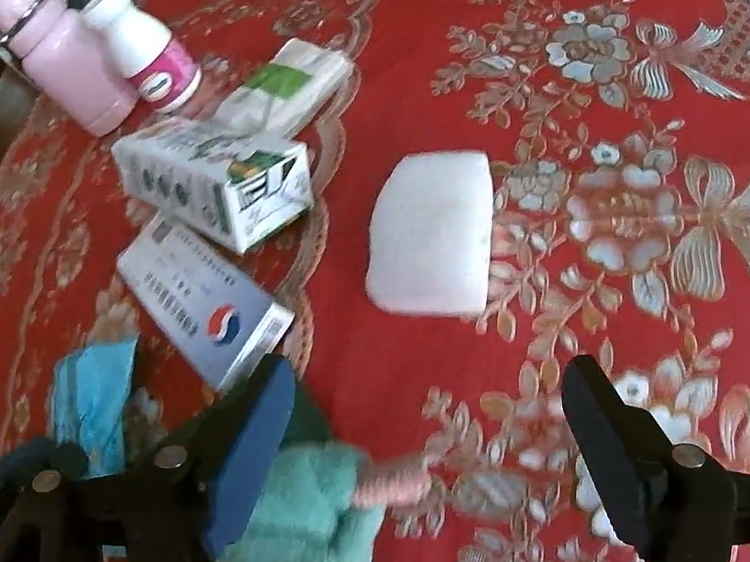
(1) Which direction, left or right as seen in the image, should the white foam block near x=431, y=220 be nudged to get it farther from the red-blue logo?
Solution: right
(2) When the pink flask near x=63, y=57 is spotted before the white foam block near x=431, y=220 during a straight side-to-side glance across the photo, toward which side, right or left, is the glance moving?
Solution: right
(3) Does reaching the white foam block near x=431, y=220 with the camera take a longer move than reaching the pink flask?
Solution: no
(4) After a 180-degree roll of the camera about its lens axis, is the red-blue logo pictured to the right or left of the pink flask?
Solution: left
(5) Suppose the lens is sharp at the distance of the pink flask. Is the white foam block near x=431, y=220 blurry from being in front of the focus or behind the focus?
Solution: in front of the focus
